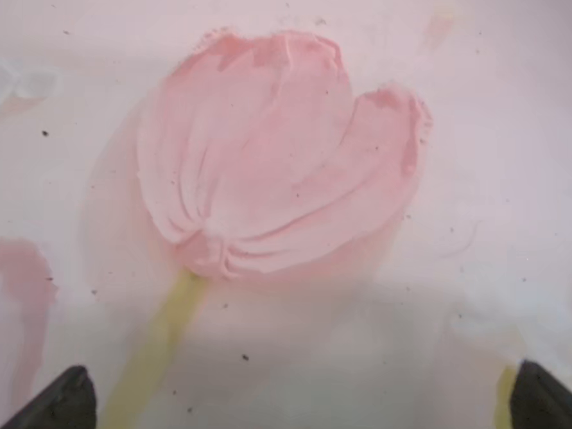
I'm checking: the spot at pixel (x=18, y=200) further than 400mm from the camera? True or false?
false
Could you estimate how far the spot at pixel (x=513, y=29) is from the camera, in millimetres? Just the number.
182
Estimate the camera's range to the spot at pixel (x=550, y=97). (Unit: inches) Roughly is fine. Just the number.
7
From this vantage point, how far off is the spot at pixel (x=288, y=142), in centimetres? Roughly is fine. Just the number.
16
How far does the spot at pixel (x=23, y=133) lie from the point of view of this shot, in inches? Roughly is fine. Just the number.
7
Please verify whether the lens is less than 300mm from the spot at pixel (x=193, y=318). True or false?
true
